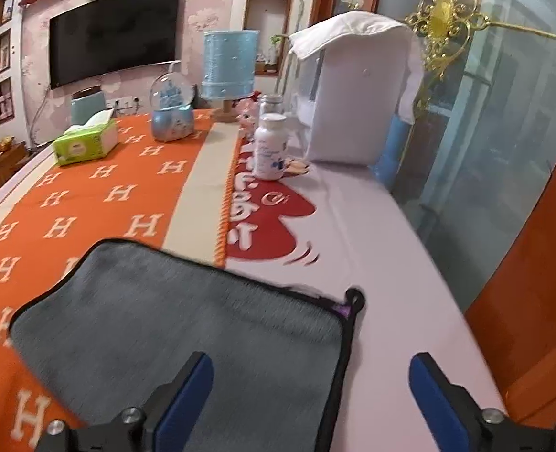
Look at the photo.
<question>Where along the depth axis is the point at column 220, row 174, counting from the camera? Use centimetres.</question>
<answer>47.8 centimeters.</answer>
<question>Along the viewing direction, how far away is the point at column 352, row 43? Use centimetres.</question>
<answer>39.1 centimeters.</answer>
<question>how far away is the point at column 529, row 262 from the camera in this shot
Use centimetres.</question>
<answer>20.5 centimeters.</answer>
<question>Using depth, how far is the point at column 249, row 58 from the point at column 529, row 262? Use centimetres.</question>
<answer>70.7 centimeters.</answer>
<question>What's the distance to the point at column 249, row 58 from the camera position? Use centimetres.</question>
<answer>64.7 centimeters.</answer>
<question>If I'm looking through this camera, how far away is the point at column 313, row 423? Use centimetres.</question>
<answer>17.2 centimeters.</answer>
<question>How far does the camera sit from the point at column 330, row 135? Use centimetres.</question>
<answer>50.0 centimeters.</answer>
<question>Find the distance between the point at column 330, row 135 and the point at column 257, row 199. Use centimetres.</question>
<answer>18.8 centimeters.</answer>
